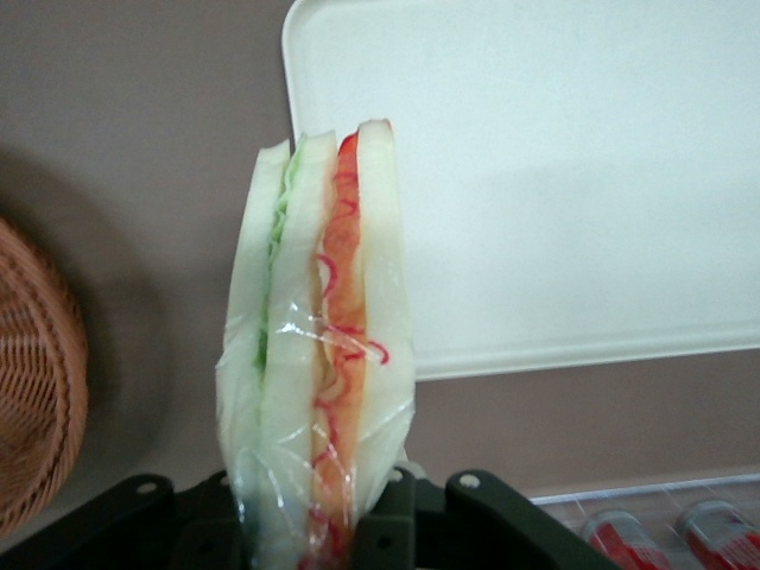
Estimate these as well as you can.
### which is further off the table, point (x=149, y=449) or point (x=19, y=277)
point (x=19, y=277)

